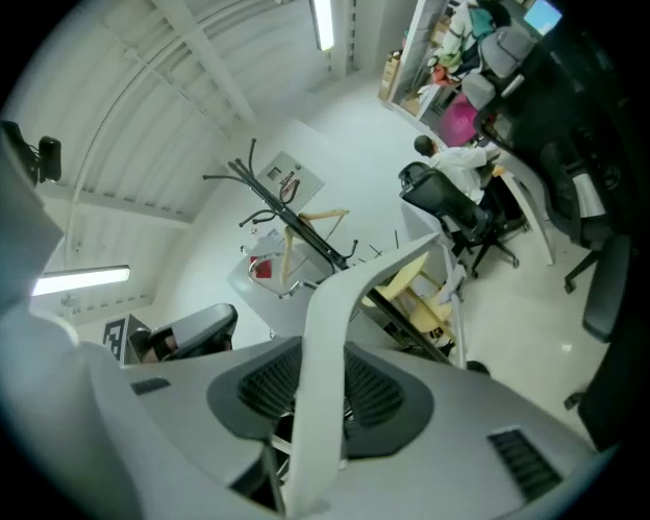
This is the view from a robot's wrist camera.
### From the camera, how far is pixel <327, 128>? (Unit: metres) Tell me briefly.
The z-distance from the camera to pixel <327, 128> is 1.495 m.

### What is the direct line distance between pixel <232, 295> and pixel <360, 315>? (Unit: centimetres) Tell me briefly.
The estimated distance from pixel <360, 315> to pixel <232, 295> is 147.7 cm.

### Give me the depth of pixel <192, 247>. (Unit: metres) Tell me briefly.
Pixel <192, 247> sits 1.715 m from the camera.

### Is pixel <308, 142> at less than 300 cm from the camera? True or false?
True

